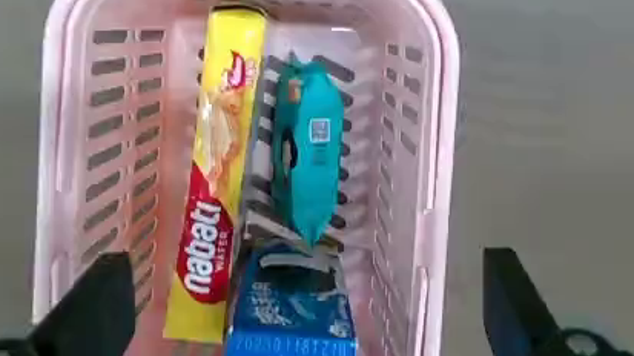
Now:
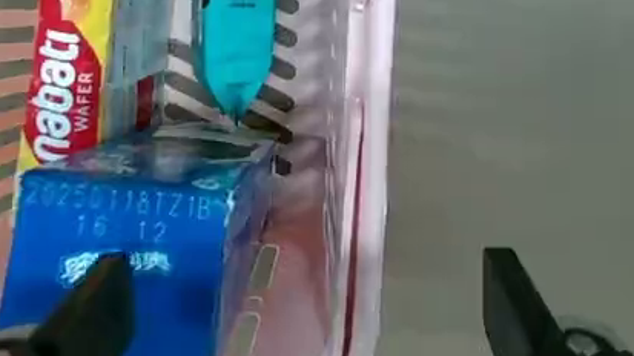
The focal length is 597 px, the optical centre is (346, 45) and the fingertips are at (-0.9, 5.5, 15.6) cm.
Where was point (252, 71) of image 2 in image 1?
[324, 211]
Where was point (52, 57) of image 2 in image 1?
[201, 221]
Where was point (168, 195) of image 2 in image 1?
[320, 342]
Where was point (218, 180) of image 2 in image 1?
[342, 326]
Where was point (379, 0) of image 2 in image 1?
[440, 209]
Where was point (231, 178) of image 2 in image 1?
[346, 321]
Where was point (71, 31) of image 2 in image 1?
[215, 204]
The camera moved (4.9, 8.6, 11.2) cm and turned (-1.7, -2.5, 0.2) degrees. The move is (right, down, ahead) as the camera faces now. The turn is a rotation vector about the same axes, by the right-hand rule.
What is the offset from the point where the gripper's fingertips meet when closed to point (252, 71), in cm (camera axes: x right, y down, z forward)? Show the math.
Match in image 1: (324, 211)
Lens distortion: small
Without the rotation = (324, 211) rotated by (1.7, 2.5, -0.2) degrees = (351, 192)
Disparity in y = 192 - 71 = 121 px
Pixels from centre = 192 - 45 = 147 px
Depth = (focal length * move down - pixels from centre * move ahead) / disparity = (597 * 8.6 - 147 * 11.2) / 121 = (5134.2 - 1646.4) / 121 = 3487.8 / 121 = 28.8 cm
Right of the camera = (x - centre x) * depth / focal length = (252 - 346) * 28.8 / 597 = -4.5 cm
Down from the camera = (y - centre y) * depth / focal length = (71 - 45) * 28.8 / 597 = 1.3 cm
Offset = (right, down, depth) - fingertips = (-4.5, 1.3, 28.8) - (-0.9, 5.5, 15.6) = (-3.6, -4.2, 13.2) cm
Would closing now pinch that exact spot? no
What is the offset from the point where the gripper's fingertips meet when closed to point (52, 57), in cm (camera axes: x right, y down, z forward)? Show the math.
Match in image 1: (201, 221)
Lens distortion: small
Without the rotation = (201, 221) rotated by (1.7, 2.5, -0.2) degrees = (230, 201)
Disparity in x = 230 - 52 = 178 px
Pixels from centre = 230 - 346 = -116 px
Depth = (focal length * move right - pixels from centre * move ahead) / disparity = (597 * 4.9 - (-116) * 11.2) / 178 = (2925.3 - (-1299.2)) / 178 = 4224.5 / 178 = 23.7 cm
Right of the camera = (x - centre x) * depth / focal length = (52 - 346) * 23.7 / 597 = -11.7 cm
Down from the camera = (y - centre y) * depth / focal length = (57 - 45) * 23.7 / 597 = 0.5 cm
Offset = (right, down, depth) - fingertips = (-11.7, 0.5, 23.7) - (-0.9, 5.5, 15.6) = (-10.8, -5.0, 8.1) cm
Would closing now pinch that exact spot? no
